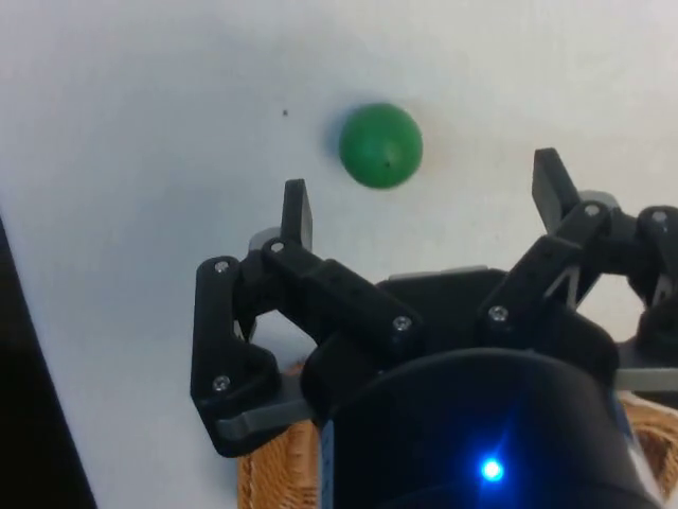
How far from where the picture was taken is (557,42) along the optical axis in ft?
1.069

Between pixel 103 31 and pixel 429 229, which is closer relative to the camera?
pixel 103 31

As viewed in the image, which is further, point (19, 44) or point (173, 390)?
point (173, 390)

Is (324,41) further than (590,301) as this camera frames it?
No

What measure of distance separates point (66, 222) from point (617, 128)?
32.4 centimetres

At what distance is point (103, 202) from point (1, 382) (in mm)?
187

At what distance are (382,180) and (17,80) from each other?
0.201 metres

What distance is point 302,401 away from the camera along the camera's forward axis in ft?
0.481

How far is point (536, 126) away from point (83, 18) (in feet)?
0.793

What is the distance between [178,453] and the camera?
52.5 centimetres

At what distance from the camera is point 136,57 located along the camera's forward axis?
13.22 inches

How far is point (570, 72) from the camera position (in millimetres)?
334

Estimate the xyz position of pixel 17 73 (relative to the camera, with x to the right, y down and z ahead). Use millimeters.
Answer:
(-171, -101, 342)

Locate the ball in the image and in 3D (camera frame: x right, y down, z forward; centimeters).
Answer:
(380, 145), at (2.0, -5.9, 31.9)

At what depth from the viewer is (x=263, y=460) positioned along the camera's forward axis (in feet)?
1.468

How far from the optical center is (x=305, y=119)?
353 mm

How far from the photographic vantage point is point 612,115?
1.139 ft

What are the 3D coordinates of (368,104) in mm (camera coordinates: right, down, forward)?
(14, -87, 347)
